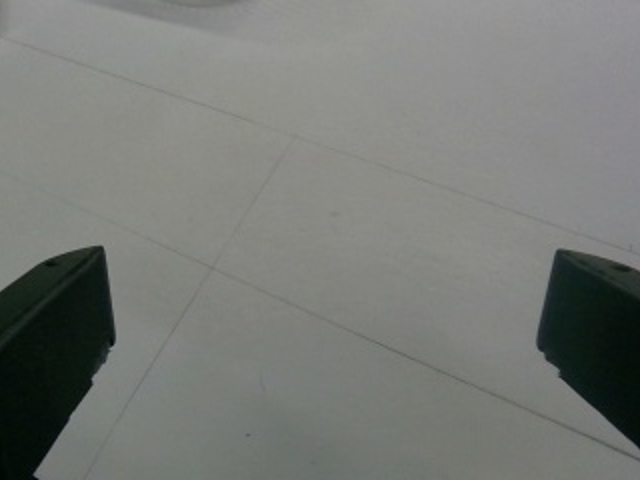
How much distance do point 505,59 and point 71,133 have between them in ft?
0.896

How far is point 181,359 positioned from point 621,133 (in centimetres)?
26.6

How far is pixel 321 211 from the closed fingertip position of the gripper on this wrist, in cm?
11.6

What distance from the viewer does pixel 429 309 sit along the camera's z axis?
204 mm

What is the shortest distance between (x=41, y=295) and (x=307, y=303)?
0.471 ft

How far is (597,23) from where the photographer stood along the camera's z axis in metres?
0.304

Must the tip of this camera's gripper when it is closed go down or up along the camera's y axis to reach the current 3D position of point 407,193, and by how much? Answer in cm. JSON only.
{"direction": "up", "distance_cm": 3.1}

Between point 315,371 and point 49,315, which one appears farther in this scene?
point 315,371

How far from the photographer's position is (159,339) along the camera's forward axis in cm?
19.1

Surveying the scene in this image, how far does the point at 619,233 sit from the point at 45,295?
0.250 meters

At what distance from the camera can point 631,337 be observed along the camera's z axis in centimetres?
7.4

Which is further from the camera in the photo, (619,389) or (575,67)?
(575,67)

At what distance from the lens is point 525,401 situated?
0.186 m

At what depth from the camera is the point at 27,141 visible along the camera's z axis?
24.4 centimetres

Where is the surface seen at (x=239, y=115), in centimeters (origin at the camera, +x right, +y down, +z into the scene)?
(-4.9, -7.5, 25.7)

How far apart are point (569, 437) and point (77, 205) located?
253 mm

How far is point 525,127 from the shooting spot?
258 mm

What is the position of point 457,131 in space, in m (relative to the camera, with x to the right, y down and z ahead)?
(0.078, -0.062, 0.255)

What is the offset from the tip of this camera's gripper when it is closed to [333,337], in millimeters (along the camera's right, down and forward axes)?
(6, 37, 83)

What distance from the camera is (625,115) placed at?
0.869 feet

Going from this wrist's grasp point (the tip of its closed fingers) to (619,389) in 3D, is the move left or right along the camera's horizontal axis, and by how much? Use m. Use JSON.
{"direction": "right", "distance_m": 0.051}

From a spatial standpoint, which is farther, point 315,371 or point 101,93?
point 101,93

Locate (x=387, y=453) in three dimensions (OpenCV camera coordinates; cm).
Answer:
(2.6, 8.4, 17.4)

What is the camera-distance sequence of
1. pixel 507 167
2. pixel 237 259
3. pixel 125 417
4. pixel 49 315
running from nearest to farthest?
pixel 49 315, pixel 125 417, pixel 237 259, pixel 507 167

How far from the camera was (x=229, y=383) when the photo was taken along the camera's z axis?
0.184 meters

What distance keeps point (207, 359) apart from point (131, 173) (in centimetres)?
11.5

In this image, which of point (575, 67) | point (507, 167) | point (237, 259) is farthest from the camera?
point (575, 67)
